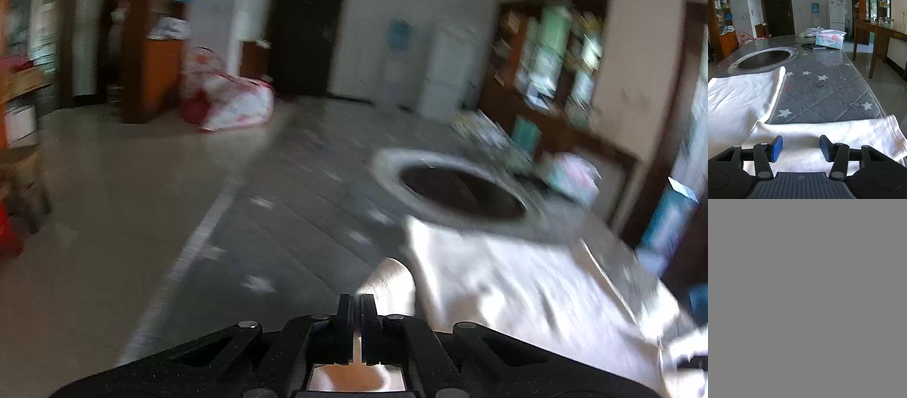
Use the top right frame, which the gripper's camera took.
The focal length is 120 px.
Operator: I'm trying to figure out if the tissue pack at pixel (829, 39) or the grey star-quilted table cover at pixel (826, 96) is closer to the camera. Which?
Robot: grey star-quilted table cover
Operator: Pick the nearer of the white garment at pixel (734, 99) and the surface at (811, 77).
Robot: white garment at pixel (734, 99)
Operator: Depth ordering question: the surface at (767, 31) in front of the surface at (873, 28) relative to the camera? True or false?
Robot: false
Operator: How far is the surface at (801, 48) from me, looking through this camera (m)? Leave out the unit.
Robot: 0.561
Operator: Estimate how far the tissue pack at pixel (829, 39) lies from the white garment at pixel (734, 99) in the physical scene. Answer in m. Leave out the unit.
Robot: 0.455
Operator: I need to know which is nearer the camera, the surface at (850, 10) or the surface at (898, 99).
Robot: surface at (898, 99)
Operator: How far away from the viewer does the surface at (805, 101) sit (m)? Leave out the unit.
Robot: 0.245
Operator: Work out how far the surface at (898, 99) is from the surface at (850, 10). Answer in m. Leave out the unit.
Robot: 3.642
